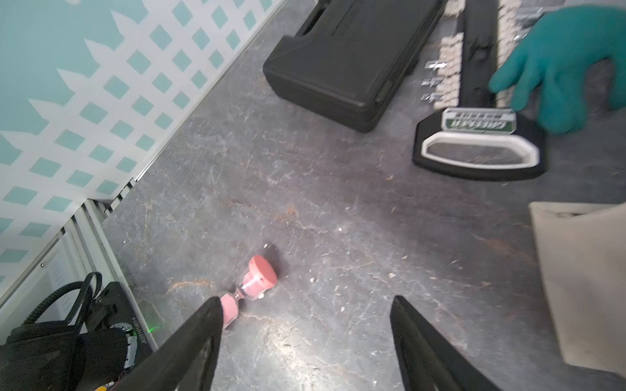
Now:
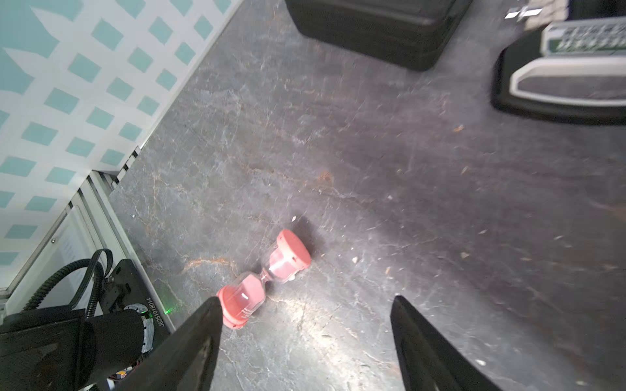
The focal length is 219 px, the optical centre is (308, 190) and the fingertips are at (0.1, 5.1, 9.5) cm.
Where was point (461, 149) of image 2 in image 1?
[391, 193]
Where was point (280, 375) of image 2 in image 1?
[247, 382]
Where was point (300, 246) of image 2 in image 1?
[269, 268]
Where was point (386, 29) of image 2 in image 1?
[336, 104]
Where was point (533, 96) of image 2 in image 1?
[437, 158]
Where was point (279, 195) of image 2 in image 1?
[254, 226]
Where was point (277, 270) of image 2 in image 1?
[248, 289]
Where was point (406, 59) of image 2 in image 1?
[353, 124]
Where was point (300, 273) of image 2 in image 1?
[268, 292]
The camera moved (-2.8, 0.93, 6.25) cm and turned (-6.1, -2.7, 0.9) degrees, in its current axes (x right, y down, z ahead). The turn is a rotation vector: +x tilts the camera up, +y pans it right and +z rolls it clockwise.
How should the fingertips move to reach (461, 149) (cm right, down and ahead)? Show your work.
Same point in image 1: (391, 193)
Lens distortion: small
With the camera's turn undone = (391, 193) rotated by (6.1, 2.7, -0.9) degrees = (403, 168)
Shift in x = 403 - 461 = -58 px
Pixels from centre = 403 - 308 = 95 px
Depth = (focal length × move right - pixels from centre × move ahead) / shift = (219 × (-2.8) - 95 × 6.25) / (-58) = (-613.2 - 593.75) / (-58) = -1206.95 / (-58) = 20.8 cm
Right of the camera ≈ 14.6 cm
Down from the camera ≈ -3.6 cm
Offset = (right, down, depth) - fingertips = (14.6, -3.6, 20.8) - (0.1, 5.1, 9.5) = (14.5, -8.7, 11.3) cm
Would the fingertips close on that exact spot? no
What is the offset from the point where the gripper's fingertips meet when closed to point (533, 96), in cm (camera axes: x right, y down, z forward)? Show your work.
Same point in image 1: (437, 158)
Lens distortion: small
With the camera's turn undone = (437, 158) rotated by (6.1, 2.7, -0.9) degrees = (454, 130)
Shift in x = 454 - 533 = -79 px
Pixels from centre = 454 - 308 = 146 px
Depth = (focal length × move right - pixels from centre × move ahead) / shift = (219 × (-2.8) - 146 × 6.25) / (-79) = (-613.2 - 912.5) / (-79) = -1525.7 / (-79) = 19.3 cm
Right of the camera ≈ 19.9 cm
Down from the camera ≈ -7.7 cm
Offset = (right, down, depth) - fingertips = (19.9, -7.7, 19.3) - (0.1, 5.1, 9.5) = (19.8, -12.8, 9.8) cm
Would the fingertips close on that exact spot? no
